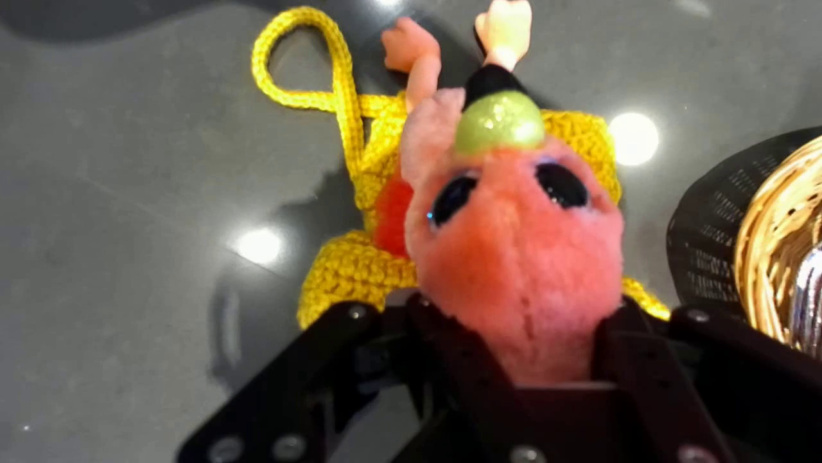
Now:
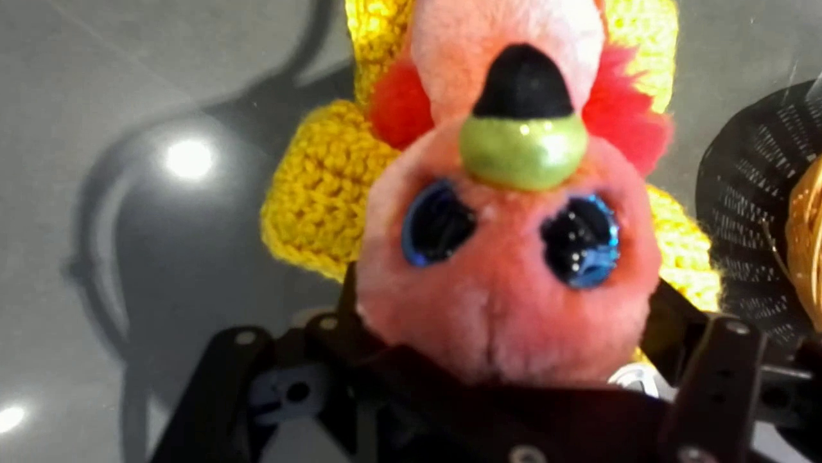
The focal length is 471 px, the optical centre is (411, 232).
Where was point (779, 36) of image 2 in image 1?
[715, 115]
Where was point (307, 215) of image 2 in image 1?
hidden
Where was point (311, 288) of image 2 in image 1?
hidden
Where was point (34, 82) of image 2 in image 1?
[134, 265]
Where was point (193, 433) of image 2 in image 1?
on the gripper
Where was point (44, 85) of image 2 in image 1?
[141, 266]
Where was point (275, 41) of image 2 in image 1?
[298, 202]
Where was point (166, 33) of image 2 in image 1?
[220, 212]
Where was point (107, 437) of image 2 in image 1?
out of view
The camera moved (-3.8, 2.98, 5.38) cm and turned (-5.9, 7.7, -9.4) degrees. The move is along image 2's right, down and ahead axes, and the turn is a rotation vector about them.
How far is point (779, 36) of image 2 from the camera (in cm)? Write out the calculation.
In image 1: (715, 115)
Lens distortion: small
Corrected for the turn = (715, 115) rotated by (5.9, -7.7, 9.4) degrees = (656, 118)
Parallax in x = 656 - 779 = -123 px
Pixels from centre = 656 - 411 = 245 px
Depth = (focal length * move right - pixels from centre * move ahead) / parallax = (471 * (-3.8) - 245 * 5.38) / (-123) = (-1789.8 - 1318.1) / (-123) = -3107.9 / (-123) = 25.3 cm
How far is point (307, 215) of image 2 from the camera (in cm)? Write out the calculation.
In image 1: hidden, so can't triangulate
Depth by eye ≈ 17.8 cm
